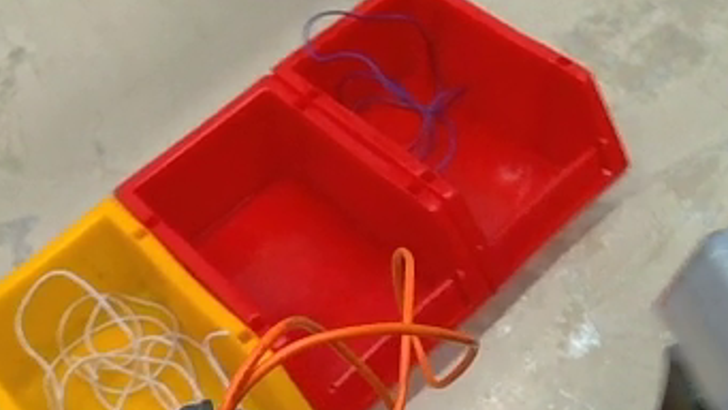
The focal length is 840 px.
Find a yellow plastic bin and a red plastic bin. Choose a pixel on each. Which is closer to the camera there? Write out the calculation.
Yellow plastic bin: at (107, 246), depth ≈ 47.1 cm
Red plastic bin: at (539, 152), depth ≈ 52.0 cm
Depths: 47.1 < 52.0
Answer: yellow plastic bin
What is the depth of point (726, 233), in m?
0.179
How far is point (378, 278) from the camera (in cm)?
50.5
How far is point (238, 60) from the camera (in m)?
0.614
